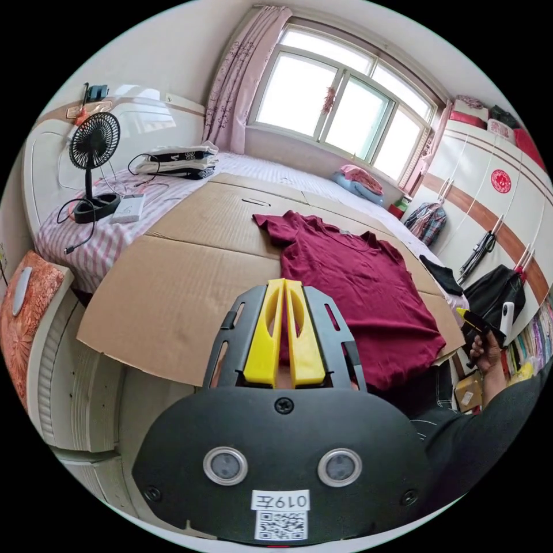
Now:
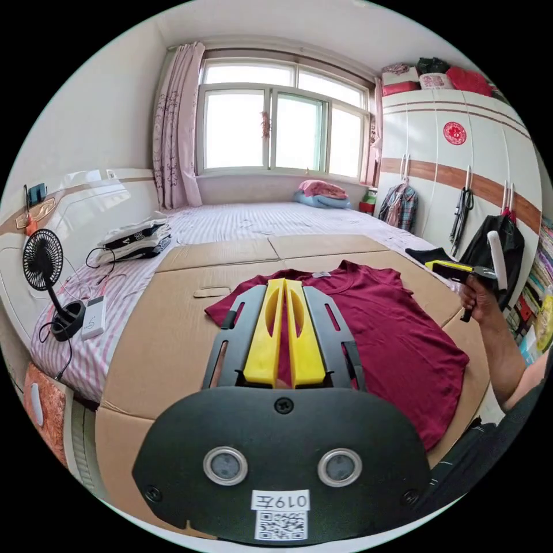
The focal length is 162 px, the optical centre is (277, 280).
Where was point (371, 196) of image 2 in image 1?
[403, 203]
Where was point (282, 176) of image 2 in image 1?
[328, 152]
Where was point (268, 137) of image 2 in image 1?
[327, 112]
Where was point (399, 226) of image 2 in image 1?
[420, 238]
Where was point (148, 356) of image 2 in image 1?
[188, 238]
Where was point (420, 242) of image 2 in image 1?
[434, 258]
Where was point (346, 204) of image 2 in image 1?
[379, 200]
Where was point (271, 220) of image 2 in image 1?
[308, 186]
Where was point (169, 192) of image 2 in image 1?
[215, 133]
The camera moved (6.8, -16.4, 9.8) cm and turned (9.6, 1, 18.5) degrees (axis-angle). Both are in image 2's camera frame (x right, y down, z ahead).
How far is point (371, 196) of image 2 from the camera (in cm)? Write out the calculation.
In image 1: (403, 203)
Lens distortion: too large to triangulate
Depth ≈ 292.0 cm
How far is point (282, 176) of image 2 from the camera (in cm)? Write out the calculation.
In image 1: (328, 152)
Lens distortion: too large to triangulate
Depth ≈ 245.3 cm
